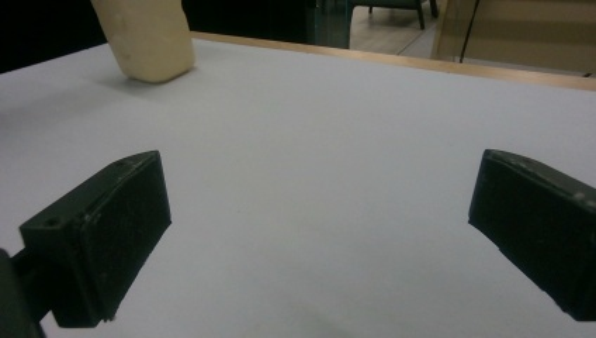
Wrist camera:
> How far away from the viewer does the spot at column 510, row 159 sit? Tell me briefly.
The estimated depth of the spot at column 510, row 159 from the camera is 79 mm.
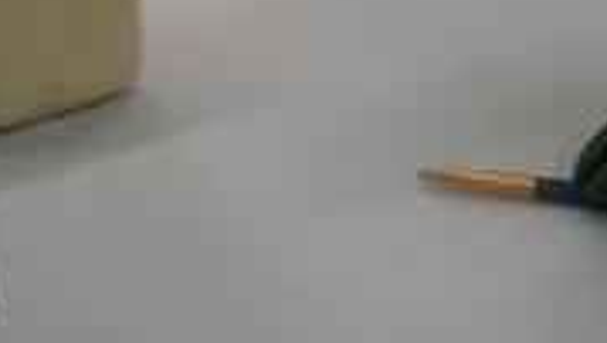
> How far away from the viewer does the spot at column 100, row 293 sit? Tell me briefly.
The estimated depth of the spot at column 100, row 293 from the camera is 212 mm.
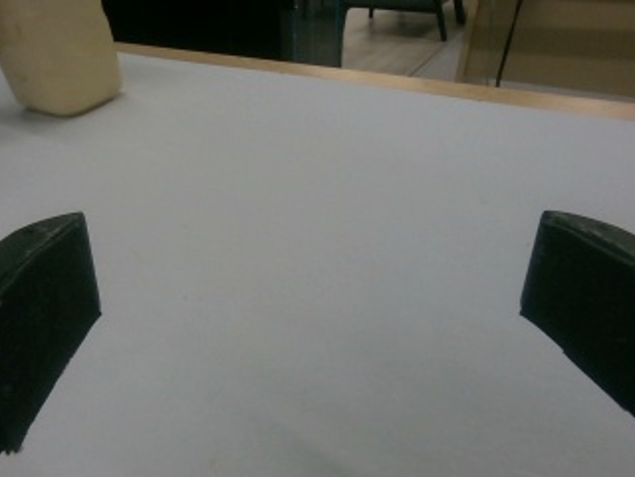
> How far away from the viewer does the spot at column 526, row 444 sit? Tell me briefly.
The estimated depth of the spot at column 526, row 444 from the camera is 149 mm.
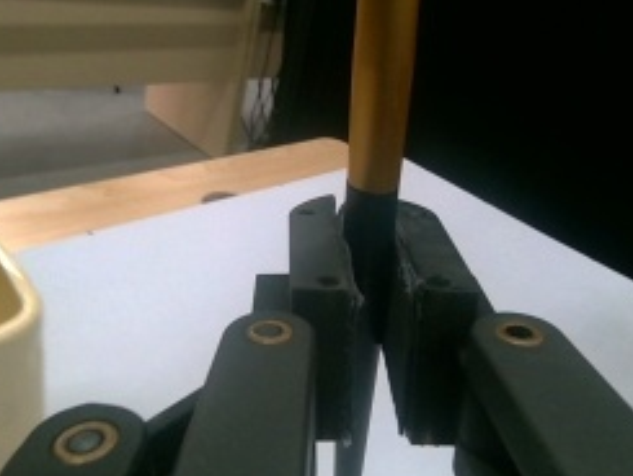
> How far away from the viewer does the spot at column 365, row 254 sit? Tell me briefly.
The estimated depth of the spot at column 365, row 254 from the camera is 95 mm.
